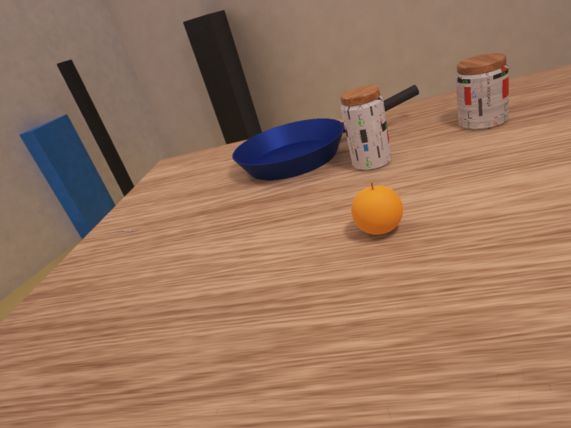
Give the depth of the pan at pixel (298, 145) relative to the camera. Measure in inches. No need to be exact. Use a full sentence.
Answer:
Seen from the camera, the pan at pixel (298, 145) lies at a depth of 36 in.
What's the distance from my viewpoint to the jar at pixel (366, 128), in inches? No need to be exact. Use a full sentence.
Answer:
Looking through the camera, the jar at pixel (366, 128) is about 26 in away.
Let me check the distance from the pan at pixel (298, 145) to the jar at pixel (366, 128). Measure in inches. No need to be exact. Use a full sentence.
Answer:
A string stretched from the pan at pixel (298, 145) to the jar at pixel (366, 128) would measure 11 in.
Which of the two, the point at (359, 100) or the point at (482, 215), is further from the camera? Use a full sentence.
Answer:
From the camera's viewpoint, the farther of the point at (359, 100) and the point at (482, 215) is the point at (359, 100).
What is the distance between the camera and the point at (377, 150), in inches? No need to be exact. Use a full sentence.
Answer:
Seen from the camera, the point at (377, 150) lies at a depth of 27 in.
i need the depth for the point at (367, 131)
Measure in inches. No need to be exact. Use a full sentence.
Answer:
From where the picture was taken, the point at (367, 131) is about 26 in away.
